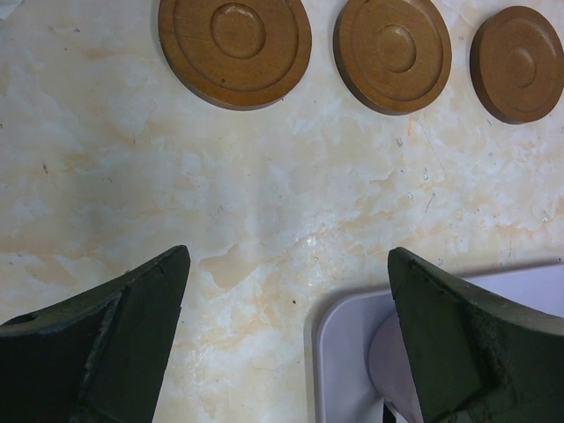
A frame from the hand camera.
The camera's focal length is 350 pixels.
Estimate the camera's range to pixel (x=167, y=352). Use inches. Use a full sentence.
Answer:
From the lens, pixel (x=167, y=352) is about 5.0 inches away.
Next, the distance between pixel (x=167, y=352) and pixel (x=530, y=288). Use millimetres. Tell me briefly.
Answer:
Straight-line distance, pixel (x=167, y=352) to pixel (x=530, y=288): 358 millimetres.
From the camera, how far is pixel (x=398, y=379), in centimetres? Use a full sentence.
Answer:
From where the picture was taken, pixel (x=398, y=379) is about 24.3 centimetres away.
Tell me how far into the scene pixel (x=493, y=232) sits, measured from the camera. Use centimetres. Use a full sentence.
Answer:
The distance from the camera to pixel (x=493, y=232) is 32.8 centimetres.
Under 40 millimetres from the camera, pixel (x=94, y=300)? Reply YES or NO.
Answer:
NO
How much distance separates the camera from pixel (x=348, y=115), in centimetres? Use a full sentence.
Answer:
Pixel (x=348, y=115) is at a depth of 28.0 centimetres.
